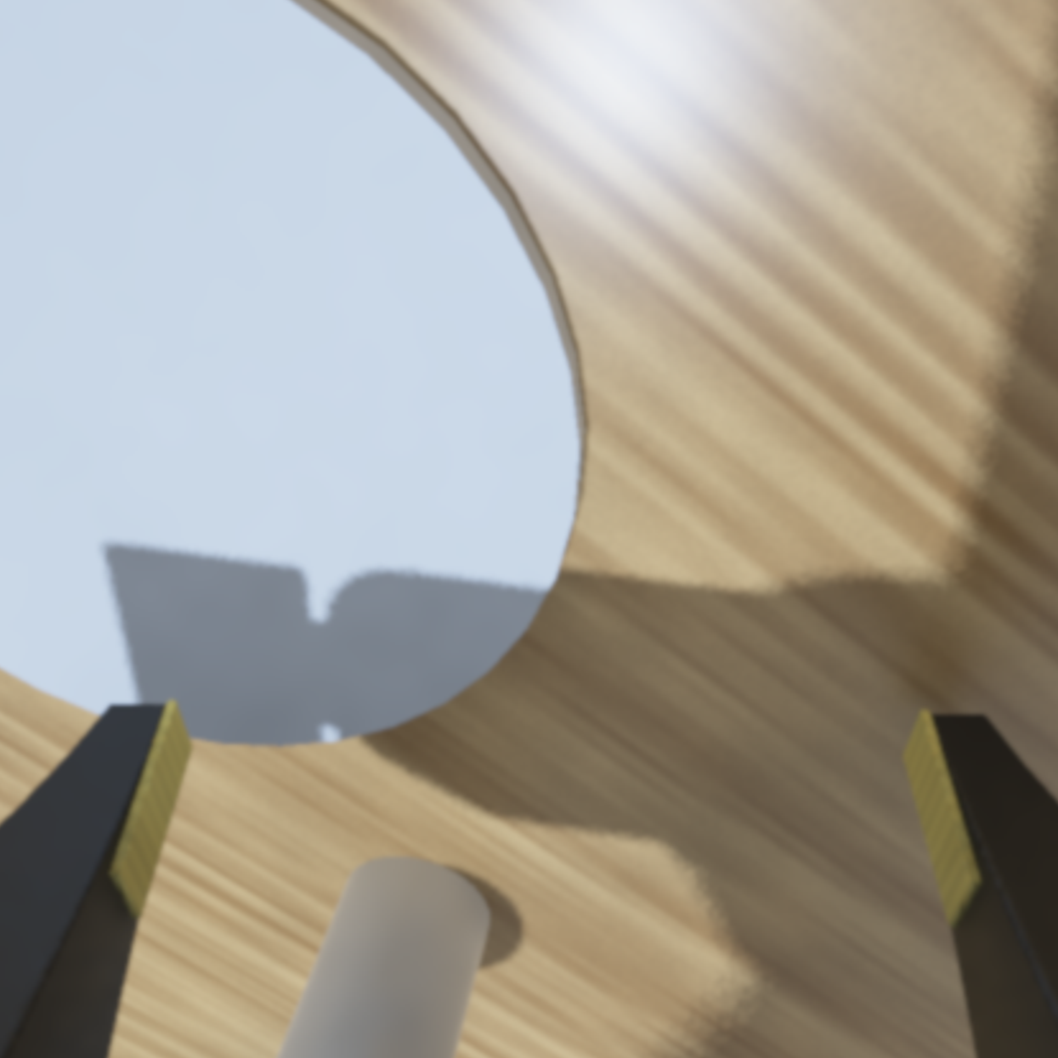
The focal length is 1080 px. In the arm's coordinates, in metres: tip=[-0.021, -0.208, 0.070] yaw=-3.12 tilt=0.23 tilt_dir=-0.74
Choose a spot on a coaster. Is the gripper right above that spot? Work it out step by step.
Coaster: at (151, 327)
Spot straight below the gripper: (566, 658)
Error right in the picture ≈ -0.046 m
Error up in the picture ≈ 0.044 m
Picture right, in the arm's axes = (cos(yaw), sin(yaw)) = (cos(-3.12), sin(-3.12)) = (-1.000, -0.022)
Picture up, in the arm's axes = (-sin(yaw), cos(yaw)) = (0.022, -1.000)
Move = error right × picture right + error up × picture up = -0.046 × (-1.000, -0.022) + 0.044 × (0.022, -1.000) = (0.047, -0.043) m
Goal = tip + move = (-0.021, -0.208) + (0.047, -0.043) = (0.026, -0.251) m
Length of the move = √(0.047² + (-0.043)²) = 0.064 m
Lined up (within 0.02 m)? 0.064 ≥ 0.02, so no
